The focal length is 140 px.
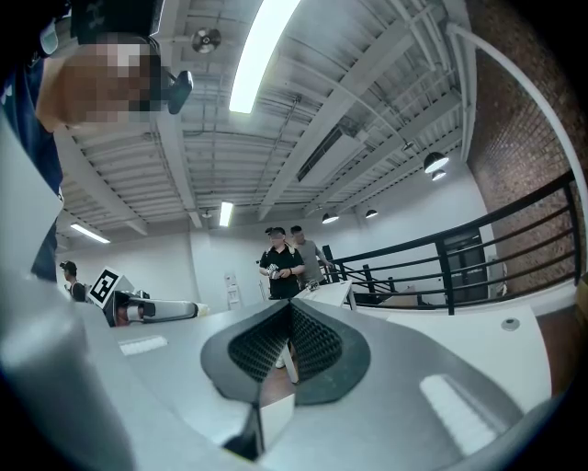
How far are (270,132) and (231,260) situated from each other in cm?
337.4

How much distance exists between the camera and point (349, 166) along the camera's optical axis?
122.12 inches

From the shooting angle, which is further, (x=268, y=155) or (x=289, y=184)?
(x=289, y=184)

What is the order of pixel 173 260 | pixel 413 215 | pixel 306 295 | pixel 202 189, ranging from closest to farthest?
pixel 306 295 → pixel 202 189 → pixel 173 260 → pixel 413 215

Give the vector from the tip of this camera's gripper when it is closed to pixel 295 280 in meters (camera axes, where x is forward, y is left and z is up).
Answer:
(1.473, -0.036, -0.519)

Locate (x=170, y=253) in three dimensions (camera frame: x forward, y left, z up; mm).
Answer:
(3101, 3423, -609)

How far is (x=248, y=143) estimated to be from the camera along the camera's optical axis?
184.7 cm

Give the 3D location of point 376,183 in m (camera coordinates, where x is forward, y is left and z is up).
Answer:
(4.251, -2.899, 1.675)

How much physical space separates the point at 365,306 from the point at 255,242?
3.354m

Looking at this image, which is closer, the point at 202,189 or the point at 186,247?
the point at 202,189

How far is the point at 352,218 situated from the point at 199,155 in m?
6.166

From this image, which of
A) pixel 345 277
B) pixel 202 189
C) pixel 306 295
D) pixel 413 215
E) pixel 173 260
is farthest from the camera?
pixel 413 215

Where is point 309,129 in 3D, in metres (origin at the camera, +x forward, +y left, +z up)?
(1.771, -0.241, 1.518)

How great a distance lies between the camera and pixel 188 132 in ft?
4.298

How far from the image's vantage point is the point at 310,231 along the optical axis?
199.16 inches

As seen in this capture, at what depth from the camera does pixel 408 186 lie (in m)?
4.216

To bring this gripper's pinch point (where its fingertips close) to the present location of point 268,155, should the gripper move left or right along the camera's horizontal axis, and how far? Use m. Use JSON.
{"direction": "left", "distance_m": 0.415}

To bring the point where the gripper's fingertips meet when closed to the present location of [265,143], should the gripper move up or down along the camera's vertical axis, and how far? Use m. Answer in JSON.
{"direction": "up", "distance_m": 1.442}

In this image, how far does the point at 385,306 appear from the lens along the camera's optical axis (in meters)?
1.502

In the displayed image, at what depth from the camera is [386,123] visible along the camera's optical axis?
4.650ft

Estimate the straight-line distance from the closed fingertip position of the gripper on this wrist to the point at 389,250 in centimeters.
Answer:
170.3

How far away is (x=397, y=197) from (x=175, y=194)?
698.5cm

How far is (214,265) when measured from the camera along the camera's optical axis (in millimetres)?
3517

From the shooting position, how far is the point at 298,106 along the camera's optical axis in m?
1.433

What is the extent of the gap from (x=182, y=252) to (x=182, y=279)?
74.3 centimetres

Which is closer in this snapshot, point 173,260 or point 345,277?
point 345,277

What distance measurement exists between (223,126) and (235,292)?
3762 mm
